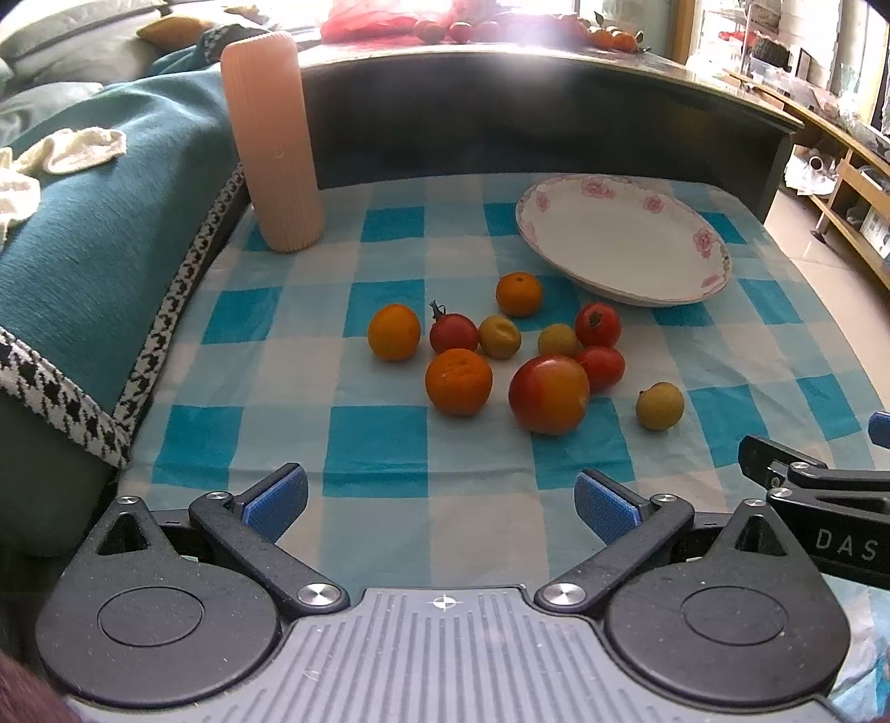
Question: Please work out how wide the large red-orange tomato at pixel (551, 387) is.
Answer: Close to 4.2 centimeters.

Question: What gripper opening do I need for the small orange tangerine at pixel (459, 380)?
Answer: Around 3.5 centimeters, I'd say.

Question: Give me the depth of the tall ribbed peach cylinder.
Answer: Depth: 20.5 centimeters.

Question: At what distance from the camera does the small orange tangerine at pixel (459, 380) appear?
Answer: I'd estimate 21.3 centimeters.

